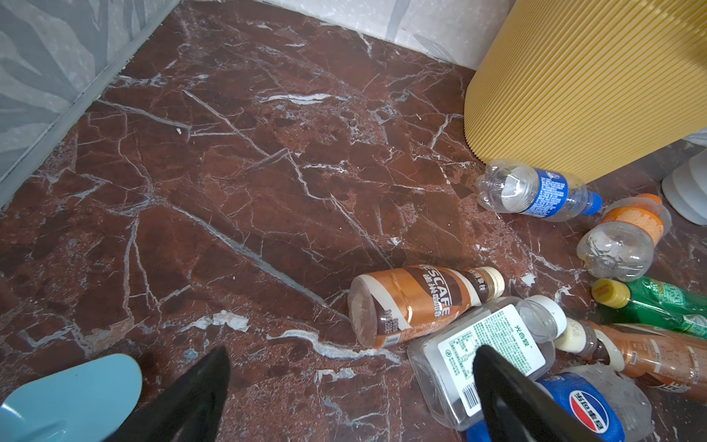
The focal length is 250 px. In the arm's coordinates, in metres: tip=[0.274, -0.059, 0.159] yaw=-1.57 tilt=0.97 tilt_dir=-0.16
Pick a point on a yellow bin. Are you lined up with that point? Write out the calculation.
Yellow bin: at (587, 86)
Going straight down, the gripper lands at: (313, 361)
Gap right in the image ≈ 0.238 m
Gap up in the image ≈ 0.219 m
Image right, in the arm's axes = (cos(yaw), sin(yaw)) = (cos(-1.57), sin(-1.57)) = (0.001, -1.000)
Image up, in the arm's axes = (-sin(yaw), cos(yaw)) = (1.000, 0.001)
Move = gap right × image right + gap up × image up = 0.238 × (0.001, -1.000) + 0.219 × (1.000, 0.001) = (0.219, -0.238) m
Goal = tip + move = (0.274, -0.059) + (0.219, -0.238) = (0.493, -0.297) m
Distance to move = √(0.219² + (-0.238)²) = 0.323 m
Lined up (within 0.02 m)? 0.323 ≥ 0.02, so no
